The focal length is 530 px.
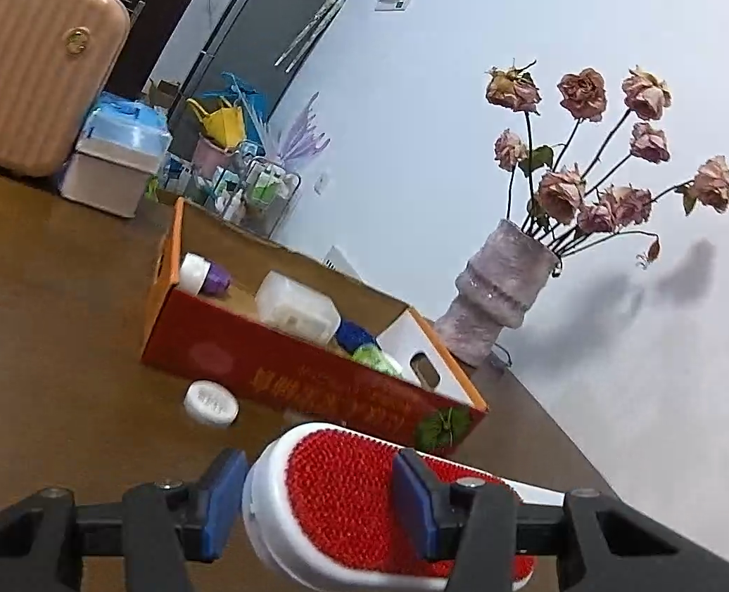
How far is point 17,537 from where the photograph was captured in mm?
72

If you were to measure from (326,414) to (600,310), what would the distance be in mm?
681

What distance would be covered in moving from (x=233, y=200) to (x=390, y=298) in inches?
66.13

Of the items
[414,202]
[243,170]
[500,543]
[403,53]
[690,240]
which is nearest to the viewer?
[500,543]

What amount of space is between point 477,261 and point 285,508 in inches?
31.10

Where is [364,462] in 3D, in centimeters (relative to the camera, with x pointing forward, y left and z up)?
(13.4, 0.0, -4.4)

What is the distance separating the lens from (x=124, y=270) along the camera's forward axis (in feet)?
1.581

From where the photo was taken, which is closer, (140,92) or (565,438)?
(565,438)

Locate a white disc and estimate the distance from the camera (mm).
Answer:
(210,401), 367 mm

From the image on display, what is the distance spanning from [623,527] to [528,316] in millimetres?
1019

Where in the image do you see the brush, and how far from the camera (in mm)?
(360, 512), 124 mm

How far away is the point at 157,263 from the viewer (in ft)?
1.704

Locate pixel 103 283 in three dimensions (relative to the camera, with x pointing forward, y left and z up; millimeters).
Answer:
(437, 236, 14)

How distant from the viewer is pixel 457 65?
63.77 inches

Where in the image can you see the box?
(296, 371)

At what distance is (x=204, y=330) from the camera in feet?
1.224

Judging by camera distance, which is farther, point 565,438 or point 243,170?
point 243,170

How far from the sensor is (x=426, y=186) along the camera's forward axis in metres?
1.540

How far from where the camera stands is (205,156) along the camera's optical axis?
106.90 inches

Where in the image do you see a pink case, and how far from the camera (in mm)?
[1,56], 423 mm

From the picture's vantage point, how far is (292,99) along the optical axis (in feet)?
9.426
